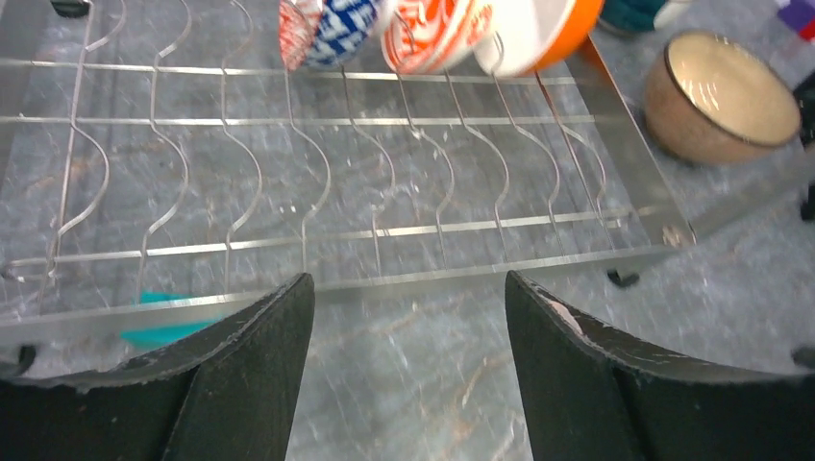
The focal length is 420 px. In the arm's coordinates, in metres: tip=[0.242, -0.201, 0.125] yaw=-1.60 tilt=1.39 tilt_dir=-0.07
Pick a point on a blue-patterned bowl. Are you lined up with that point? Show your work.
Blue-patterned bowl: at (337, 40)
Going straight down, the gripper lands at: (365, 354)
Gap right in the picture ≈ -0.038 m
Gap up in the picture ≈ 0.156 m
Picture right, in the arm's axes = (cos(yaw), sin(yaw)) = (cos(-1.60), sin(-1.60)) = (-0.029, -1.000)
Picture up, in the arm's axes = (-sin(yaw), cos(yaw)) = (1.000, -0.029)
Move = gap right · picture right + gap up · picture up = -0.038 · (-0.029, -1.000) + 0.156 · (1.000, -0.029) = (0.157, 0.033) m
Target = tip + move = (0.242, -0.201) + (0.157, 0.033) = (0.399, -0.168) m
Length of the move = √(0.157² + 0.033²) = 0.160 m
Lined up (within 0.02 m)? 0.160 ≥ 0.02, so no
